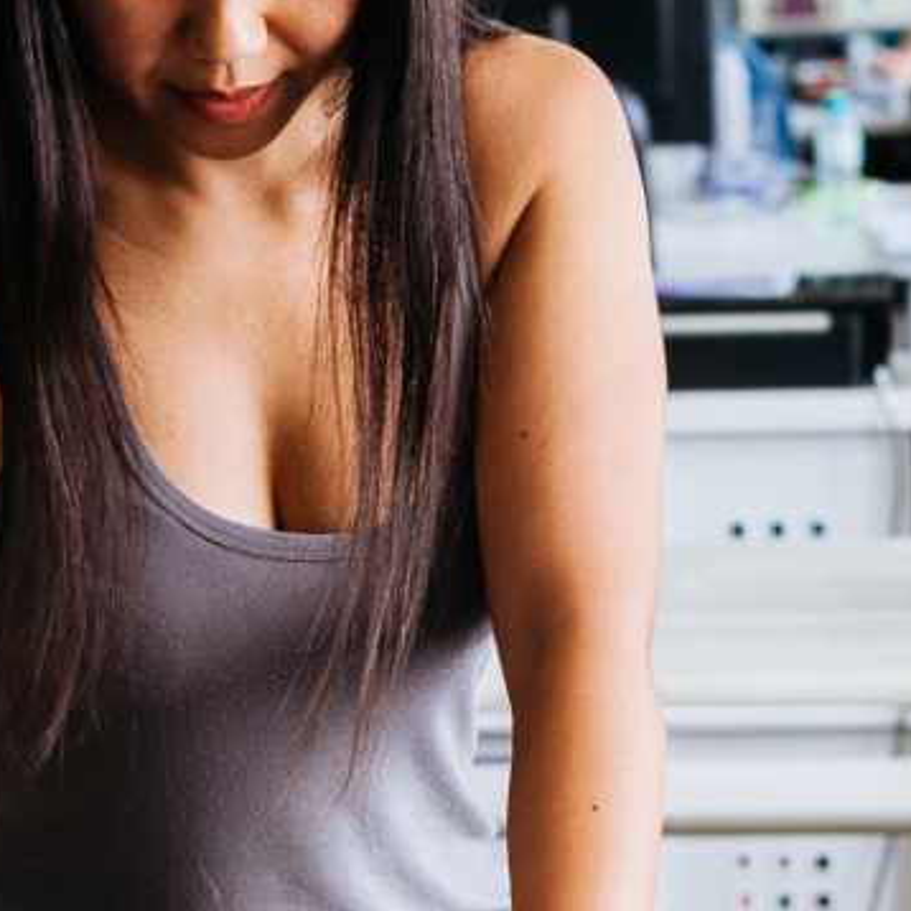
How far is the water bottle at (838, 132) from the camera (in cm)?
462.5
